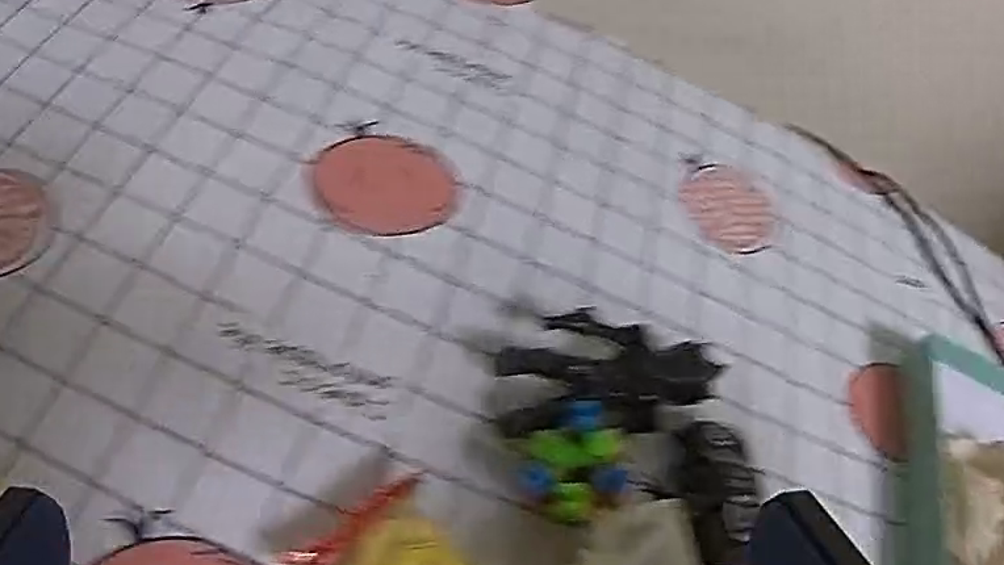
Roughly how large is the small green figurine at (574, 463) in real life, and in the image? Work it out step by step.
Actual size ≈ 3.3 cm
Endpoints: (549, 428), (605, 505)
Apparent size = √((605 - 549)² + (505 - 428)²) = 95 px
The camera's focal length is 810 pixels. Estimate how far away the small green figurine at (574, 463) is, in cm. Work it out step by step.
Depth = focal length · actual size / apparent size = 810 · 3.3 / 95 = 28.1 cm
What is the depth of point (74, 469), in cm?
25.0
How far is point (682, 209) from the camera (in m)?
0.414
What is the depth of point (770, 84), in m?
0.555
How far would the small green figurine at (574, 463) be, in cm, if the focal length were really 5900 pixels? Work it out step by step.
Depth = focal length · actual size / apparent size = 5900 · 3.3 / 95 = 204.9 cm
